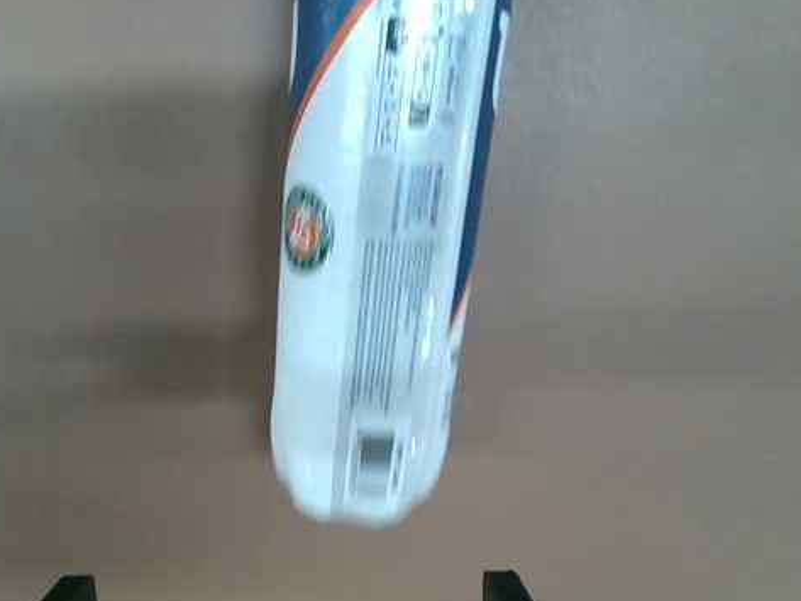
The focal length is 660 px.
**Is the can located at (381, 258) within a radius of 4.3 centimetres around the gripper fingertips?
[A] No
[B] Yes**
A

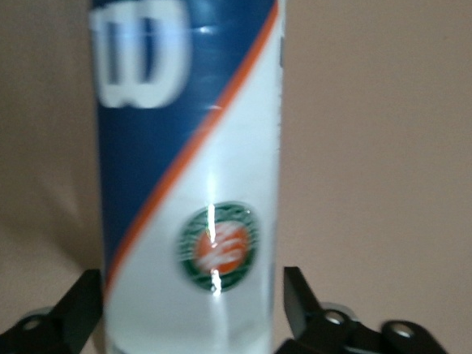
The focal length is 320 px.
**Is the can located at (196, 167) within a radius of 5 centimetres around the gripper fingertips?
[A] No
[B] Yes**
A

